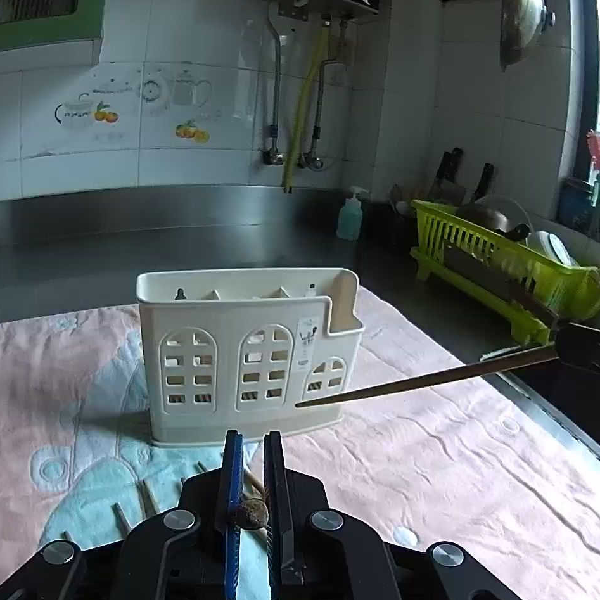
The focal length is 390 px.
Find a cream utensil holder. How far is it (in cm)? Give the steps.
Location: (246, 356)
Edge pixels: (144, 361), (361, 341)
Size in the image = √((361 − 144)² + (361 − 341)²) = 218 px
Actual size ≈ 18.7 cm
Distance from the camera = focal length × actual size / size in the image = 390 × 18.7 / 218 = 33.5 cm
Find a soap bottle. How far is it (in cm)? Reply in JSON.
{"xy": [351, 217], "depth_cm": 107.2}
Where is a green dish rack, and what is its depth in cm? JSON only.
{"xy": [505, 264], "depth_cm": 63.5}
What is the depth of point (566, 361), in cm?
13.9
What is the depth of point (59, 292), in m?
0.633
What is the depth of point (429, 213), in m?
0.795
